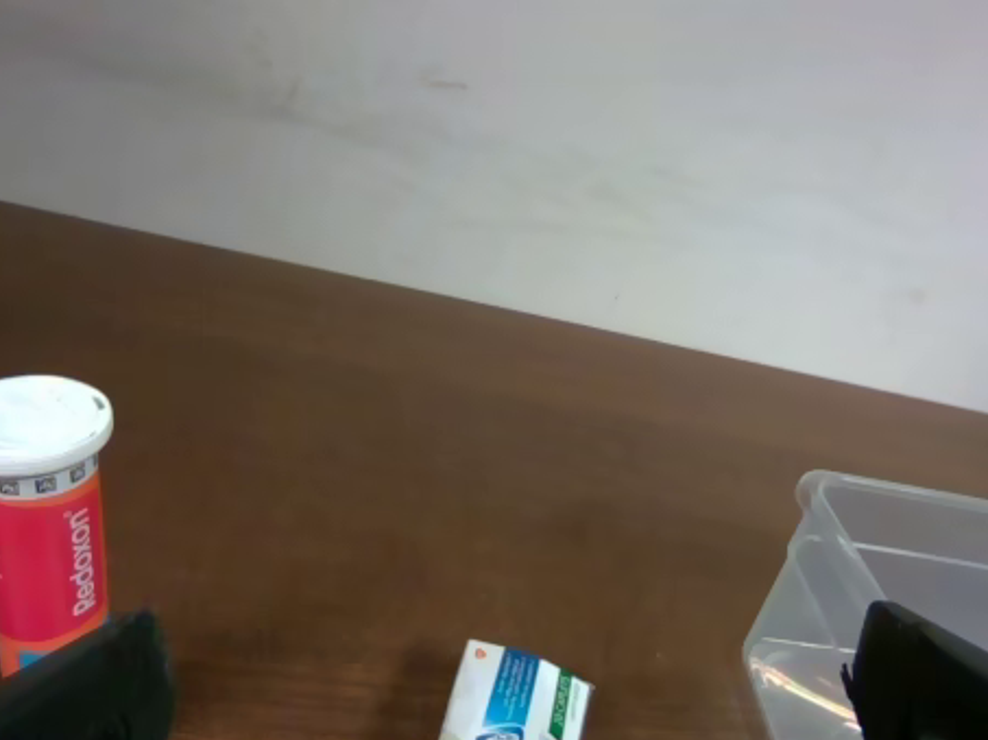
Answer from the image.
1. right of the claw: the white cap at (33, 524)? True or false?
false
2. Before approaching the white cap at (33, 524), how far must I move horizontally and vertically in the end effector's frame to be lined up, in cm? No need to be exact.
11 to the left / 3 down
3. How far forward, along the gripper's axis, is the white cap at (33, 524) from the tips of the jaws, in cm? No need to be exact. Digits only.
6
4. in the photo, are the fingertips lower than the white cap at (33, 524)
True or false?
true
